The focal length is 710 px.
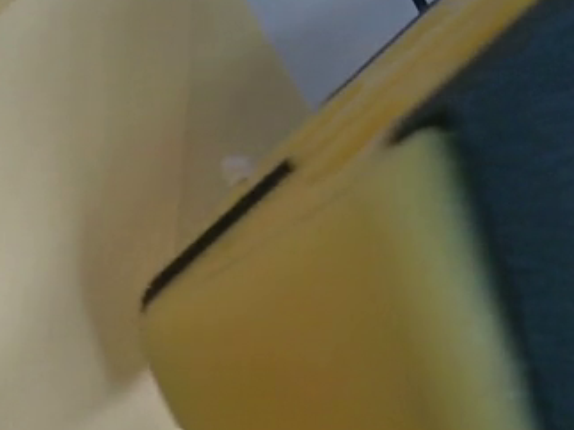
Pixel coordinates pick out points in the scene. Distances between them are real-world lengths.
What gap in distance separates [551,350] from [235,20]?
3.41 inches

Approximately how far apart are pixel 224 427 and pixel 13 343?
0.034 meters

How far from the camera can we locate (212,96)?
0.368 feet

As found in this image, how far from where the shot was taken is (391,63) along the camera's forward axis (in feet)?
0.251

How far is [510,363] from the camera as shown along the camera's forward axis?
0.152ft

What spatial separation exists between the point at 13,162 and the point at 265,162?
33 mm

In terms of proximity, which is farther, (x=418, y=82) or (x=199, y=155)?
(x=199, y=155)

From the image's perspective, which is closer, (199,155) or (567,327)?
(567,327)

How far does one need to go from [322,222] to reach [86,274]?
0.172ft

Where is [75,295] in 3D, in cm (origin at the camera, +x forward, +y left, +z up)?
(9.0, 2.8, -1.1)

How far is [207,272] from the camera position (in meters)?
0.060

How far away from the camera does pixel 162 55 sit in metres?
0.108

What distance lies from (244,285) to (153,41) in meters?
0.063

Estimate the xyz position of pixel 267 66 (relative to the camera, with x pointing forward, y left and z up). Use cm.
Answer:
(12.1, 0.4, 2.4)

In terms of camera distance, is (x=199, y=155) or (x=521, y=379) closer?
(x=521, y=379)

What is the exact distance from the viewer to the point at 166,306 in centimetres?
6.4

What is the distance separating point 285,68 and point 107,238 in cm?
4.6

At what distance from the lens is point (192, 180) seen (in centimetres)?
10.6

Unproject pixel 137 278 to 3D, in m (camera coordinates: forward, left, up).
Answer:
(0.097, 0.021, -0.009)

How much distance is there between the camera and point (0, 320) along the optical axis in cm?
8.3

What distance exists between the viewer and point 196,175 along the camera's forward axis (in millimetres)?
107
